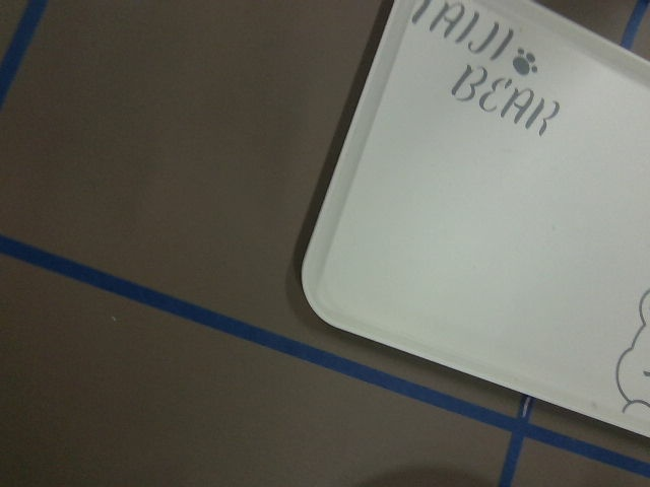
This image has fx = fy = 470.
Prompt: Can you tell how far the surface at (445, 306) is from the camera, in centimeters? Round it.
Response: Approximately 33 centimeters.

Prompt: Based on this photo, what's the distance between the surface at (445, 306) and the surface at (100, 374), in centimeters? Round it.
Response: It's about 23 centimeters.

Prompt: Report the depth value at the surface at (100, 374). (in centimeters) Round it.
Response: 29 centimeters, roughly.

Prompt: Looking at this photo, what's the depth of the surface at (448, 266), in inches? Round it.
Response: 13 inches from the camera.

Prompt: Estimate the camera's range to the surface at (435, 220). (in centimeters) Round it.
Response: That's 33 centimeters.

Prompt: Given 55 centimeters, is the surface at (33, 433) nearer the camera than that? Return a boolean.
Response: True

